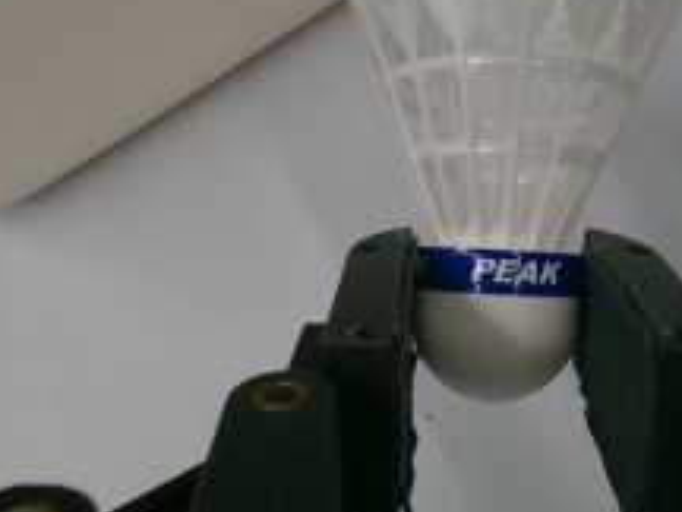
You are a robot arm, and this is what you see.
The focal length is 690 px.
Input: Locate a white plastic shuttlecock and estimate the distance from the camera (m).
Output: (519,93), 0.070 m
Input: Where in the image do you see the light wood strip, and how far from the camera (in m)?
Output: I can't see the light wood strip here.
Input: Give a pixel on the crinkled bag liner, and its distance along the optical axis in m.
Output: I'd need a view that shows the crinkled bag liner, and this one doesn't.
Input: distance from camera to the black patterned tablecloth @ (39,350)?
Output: I can't answer that: there isn't a black patterned tablecloth in the photo.
